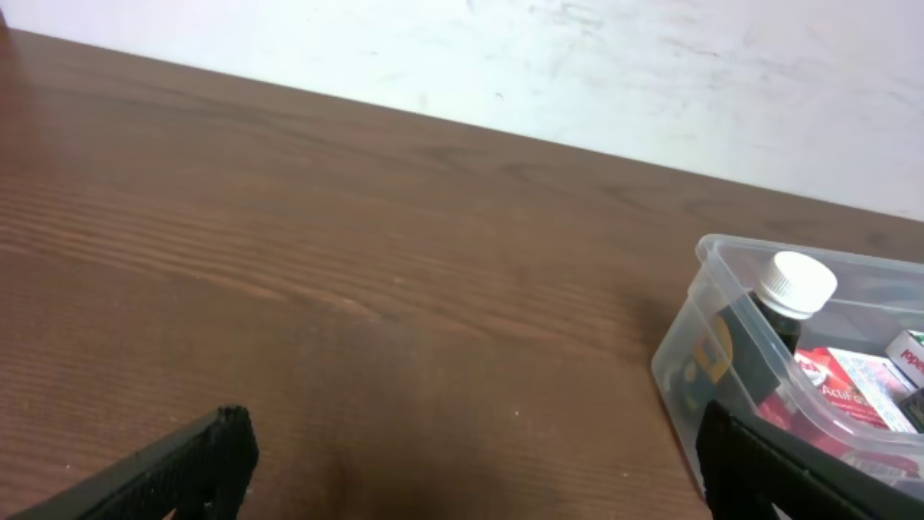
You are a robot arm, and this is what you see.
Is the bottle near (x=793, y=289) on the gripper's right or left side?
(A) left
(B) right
(B) right
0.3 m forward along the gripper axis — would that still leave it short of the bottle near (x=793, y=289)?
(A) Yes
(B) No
(B) No
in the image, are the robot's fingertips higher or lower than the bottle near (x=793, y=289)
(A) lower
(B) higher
(A) lower
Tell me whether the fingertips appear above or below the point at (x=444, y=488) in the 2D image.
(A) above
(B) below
(A) above
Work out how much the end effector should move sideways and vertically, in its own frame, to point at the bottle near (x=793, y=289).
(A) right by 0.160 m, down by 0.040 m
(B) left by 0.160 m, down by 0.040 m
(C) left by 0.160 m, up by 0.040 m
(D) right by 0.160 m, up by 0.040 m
(A) right by 0.160 m, down by 0.040 m
